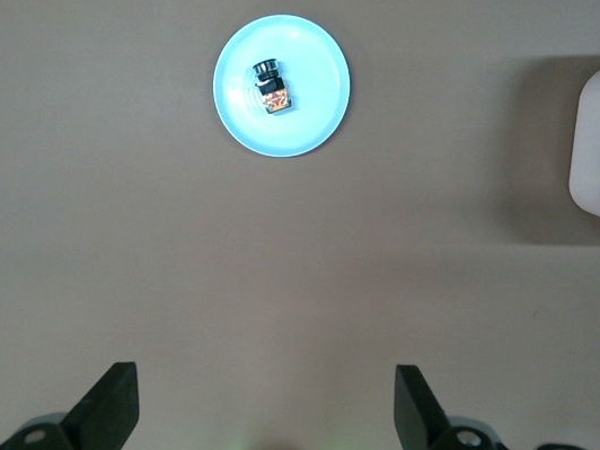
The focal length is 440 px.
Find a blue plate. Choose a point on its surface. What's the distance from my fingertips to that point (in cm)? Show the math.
Where the fingertips would meet: pixel (265, 388), depth: about 16.4 cm
Blue plate: pixel (310, 60), depth: about 59.0 cm
Forward = object depth - fingertip depth = 59.0 - 16.4 = 42.6 cm
Right of the fingertips: about 3.4 cm
Down from the fingertips: about -28.3 cm
Straight-line distance = sqrt(forward^2 + right^2 + down^2) = sqrt(42.6^2 + 3.4^2 + (-28.3)^2) = 51.3 cm
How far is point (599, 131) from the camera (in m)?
0.513
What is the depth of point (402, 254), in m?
0.643
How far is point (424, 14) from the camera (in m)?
0.577
